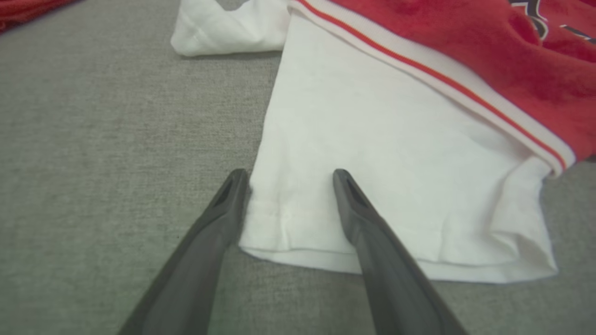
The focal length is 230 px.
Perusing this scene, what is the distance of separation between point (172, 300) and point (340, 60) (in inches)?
5.20

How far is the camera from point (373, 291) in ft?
0.218

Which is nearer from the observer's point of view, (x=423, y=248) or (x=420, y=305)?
(x=420, y=305)

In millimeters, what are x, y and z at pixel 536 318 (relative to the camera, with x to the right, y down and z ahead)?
(96, 63, 85)

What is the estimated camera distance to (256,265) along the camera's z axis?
3.57 inches

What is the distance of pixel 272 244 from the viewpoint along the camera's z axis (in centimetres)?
9.7

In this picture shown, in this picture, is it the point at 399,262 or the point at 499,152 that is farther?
the point at 499,152

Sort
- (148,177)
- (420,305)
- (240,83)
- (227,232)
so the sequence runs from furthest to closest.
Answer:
1. (240,83)
2. (148,177)
3. (227,232)
4. (420,305)

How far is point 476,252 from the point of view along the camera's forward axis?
97mm

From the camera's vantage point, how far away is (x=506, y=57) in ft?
0.338

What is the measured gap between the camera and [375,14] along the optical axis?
0.415 feet

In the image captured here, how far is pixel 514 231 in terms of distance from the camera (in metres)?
0.090

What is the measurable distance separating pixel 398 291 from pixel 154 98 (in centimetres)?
13.4

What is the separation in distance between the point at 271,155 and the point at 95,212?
0.078m

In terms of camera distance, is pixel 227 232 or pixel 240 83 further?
pixel 240 83

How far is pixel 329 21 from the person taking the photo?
0.425 ft

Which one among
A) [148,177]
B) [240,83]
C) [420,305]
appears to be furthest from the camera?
[240,83]

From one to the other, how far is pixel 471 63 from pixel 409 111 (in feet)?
0.123

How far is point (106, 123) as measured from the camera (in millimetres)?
110

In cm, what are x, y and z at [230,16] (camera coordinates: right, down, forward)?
(-3.8, -8.4, 13.0)

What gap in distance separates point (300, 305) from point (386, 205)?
56mm

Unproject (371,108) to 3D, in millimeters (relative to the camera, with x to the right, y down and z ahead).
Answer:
(40, -29, 124)

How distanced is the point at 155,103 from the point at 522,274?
0.187 metres
